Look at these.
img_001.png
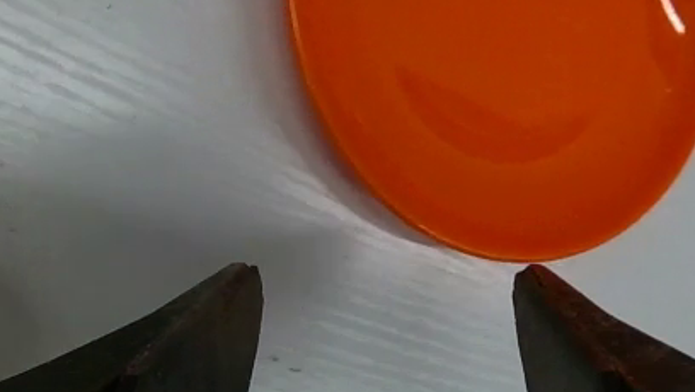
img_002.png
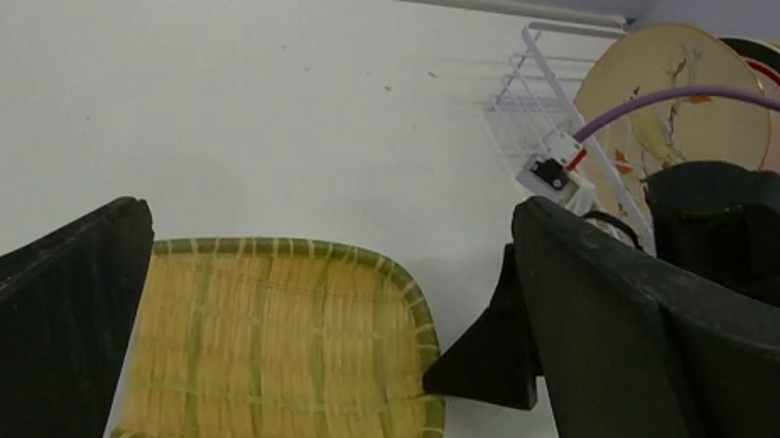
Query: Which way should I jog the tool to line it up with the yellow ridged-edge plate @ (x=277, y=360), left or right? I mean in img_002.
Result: left
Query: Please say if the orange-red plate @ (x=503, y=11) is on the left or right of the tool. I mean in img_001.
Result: right
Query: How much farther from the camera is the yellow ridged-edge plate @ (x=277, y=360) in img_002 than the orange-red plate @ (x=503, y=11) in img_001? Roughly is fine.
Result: 23 cm
